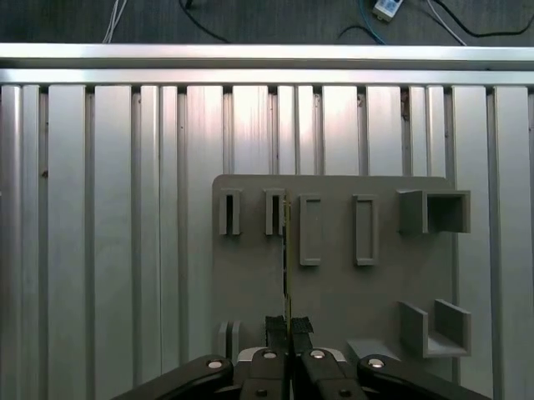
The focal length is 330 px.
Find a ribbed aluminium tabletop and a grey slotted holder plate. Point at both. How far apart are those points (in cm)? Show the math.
Ribbed aluminium tabletop: at (108, 251), depth ≈ 28.2 cm
Grey slotted holder plate: at (341, 292), depth ≈ 28.2 cm
Difference across the image ≈ 20.2 cm
Depth difference = 28.2 - 28.2 = 0.0 cm
Total distance = sqrt(difference across the image^2 + depth difference^2) = sqrt(20.2^2 + 0.0^2) = 20.2 cm
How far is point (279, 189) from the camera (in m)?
0.264
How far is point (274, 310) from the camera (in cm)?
27.9
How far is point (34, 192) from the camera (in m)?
0.282
